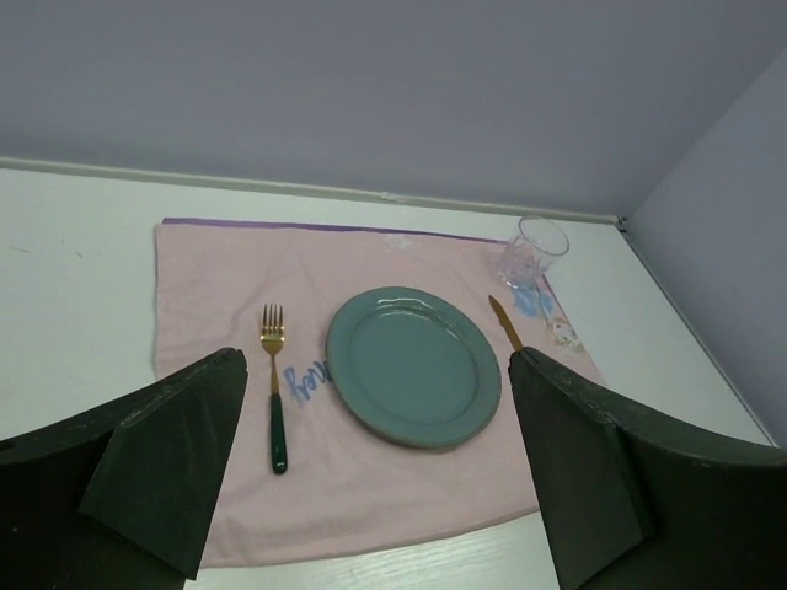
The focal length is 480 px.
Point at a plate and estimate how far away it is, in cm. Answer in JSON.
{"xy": [412, 365], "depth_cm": 57.6}
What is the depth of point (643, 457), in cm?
7.2
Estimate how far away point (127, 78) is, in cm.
56.0
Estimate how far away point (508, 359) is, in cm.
63.7
